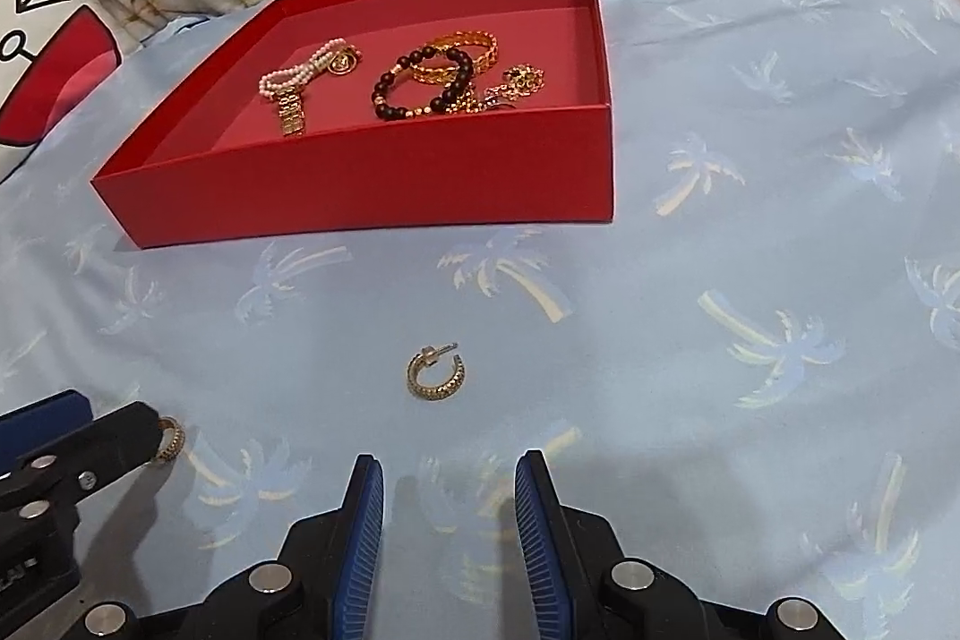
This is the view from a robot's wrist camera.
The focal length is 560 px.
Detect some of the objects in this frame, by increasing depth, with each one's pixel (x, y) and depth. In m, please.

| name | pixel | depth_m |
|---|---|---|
| gold hoop earring | [429, 356] | 0.176 |
| black bead bracelet | [449, 97] | 0.266 |
| gold chain bracelet | [520, 81] | 0.273 |
| pearl bracelet | [284, 87] | 0.330 |

